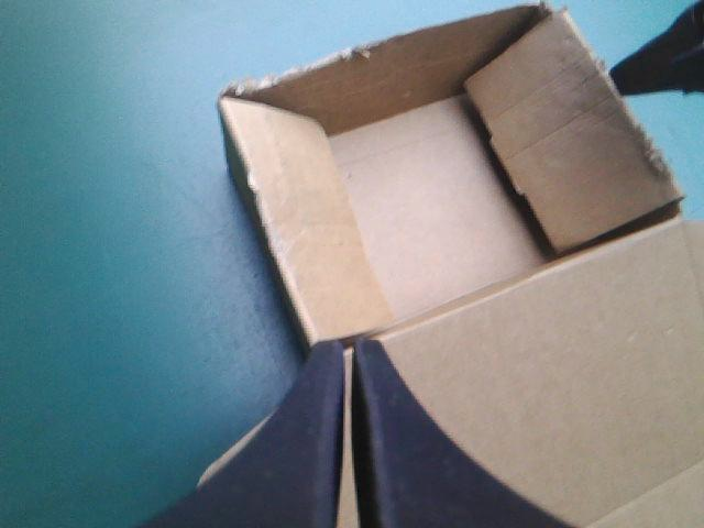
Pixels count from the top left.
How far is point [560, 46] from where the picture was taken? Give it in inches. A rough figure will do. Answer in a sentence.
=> The z-distance from the camera to point [560, 46] is 15 in.
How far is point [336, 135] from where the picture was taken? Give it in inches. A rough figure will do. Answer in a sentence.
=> The z-distance from the camera to point [336, 135] is 18 in.
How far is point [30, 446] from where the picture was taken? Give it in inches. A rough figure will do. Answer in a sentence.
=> The z-distance from the camera to point [30, 446] is 15 in.
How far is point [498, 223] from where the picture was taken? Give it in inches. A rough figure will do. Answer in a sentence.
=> The z-distance from the camera to point [498, 223] is 18 in.
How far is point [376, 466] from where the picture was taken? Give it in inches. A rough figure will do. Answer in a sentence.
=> The z-distance from the camera to point [376, 466] is 3 in.
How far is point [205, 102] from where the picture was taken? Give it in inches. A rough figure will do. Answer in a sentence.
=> The z-distance from the camera to point [205, 102] is 19 in.
